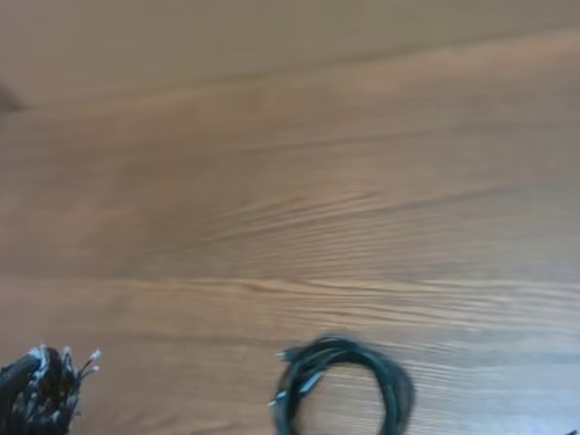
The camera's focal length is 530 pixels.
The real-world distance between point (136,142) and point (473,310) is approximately 63.2 cm.
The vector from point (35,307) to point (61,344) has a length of 9.4 cm.
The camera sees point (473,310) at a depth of 53.3 cm.
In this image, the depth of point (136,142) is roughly 92.0 cm.
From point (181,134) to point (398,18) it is 39.2 cm.
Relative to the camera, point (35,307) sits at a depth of 80.2 cm.
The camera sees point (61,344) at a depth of 74.3 cm.
